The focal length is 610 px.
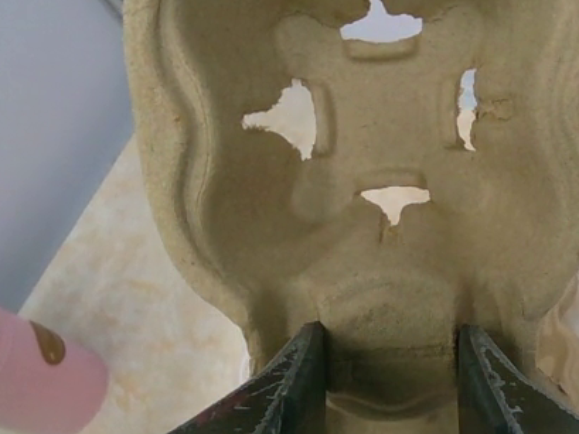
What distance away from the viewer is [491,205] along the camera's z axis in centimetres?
15.4

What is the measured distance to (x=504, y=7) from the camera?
0.462 ft

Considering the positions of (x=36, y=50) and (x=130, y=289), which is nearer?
(x=130, y=289)

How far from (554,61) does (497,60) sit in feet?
0.08

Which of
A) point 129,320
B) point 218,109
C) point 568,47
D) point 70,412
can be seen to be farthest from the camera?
point 129,320

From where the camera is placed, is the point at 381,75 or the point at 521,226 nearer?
the point at 521,226

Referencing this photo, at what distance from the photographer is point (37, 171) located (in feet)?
2.93

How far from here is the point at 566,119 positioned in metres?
0.12

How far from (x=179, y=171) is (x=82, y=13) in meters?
0.83

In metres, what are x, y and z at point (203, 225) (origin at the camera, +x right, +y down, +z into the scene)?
(-0.019, 0.002, 0.144)

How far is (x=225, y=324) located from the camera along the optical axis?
0.70 meters

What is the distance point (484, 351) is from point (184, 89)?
85 millimetres

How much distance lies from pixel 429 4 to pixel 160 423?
60.9 cm

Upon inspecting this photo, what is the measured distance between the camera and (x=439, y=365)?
0.14 metres

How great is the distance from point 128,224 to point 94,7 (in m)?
0.31

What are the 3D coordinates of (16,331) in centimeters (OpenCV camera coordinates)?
(-25.3, 11.0, 63.3)

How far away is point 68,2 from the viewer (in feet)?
2.88

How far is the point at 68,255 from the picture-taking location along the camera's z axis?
85.0 cm

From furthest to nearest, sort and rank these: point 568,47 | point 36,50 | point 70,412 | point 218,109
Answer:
point 36,50 → point 70,412 → point 218,109 → point 568,47

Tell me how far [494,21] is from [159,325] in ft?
2.11

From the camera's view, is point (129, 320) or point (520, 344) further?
point (129, 320)

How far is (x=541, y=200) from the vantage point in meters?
0.13

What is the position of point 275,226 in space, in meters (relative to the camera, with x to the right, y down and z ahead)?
(-0.003, 0.003, 0.159)
